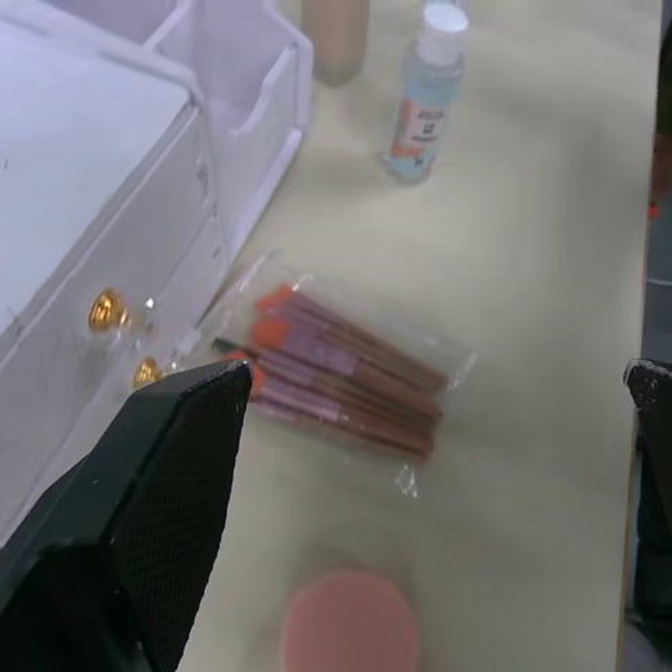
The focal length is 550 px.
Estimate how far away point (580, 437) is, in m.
0.281
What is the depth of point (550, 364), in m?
0.299
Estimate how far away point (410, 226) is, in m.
0.332
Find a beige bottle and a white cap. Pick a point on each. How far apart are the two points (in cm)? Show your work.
Beige bottle: at (335, 24), depth ≈ 33.7 cm
White cap: at (440, 42), depth ≈ 26.8 cm
Difference in the image plane ≈ 7.5 cm
Depth difference = 33.7 − 26.8 = 6.9 cm
Straight-line distance = √(difference in the image plane² + depth difference²) = √(7.5² + 6.9²) = 10.2 cm
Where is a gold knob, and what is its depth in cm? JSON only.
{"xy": [107, 314], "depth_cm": 17.7}
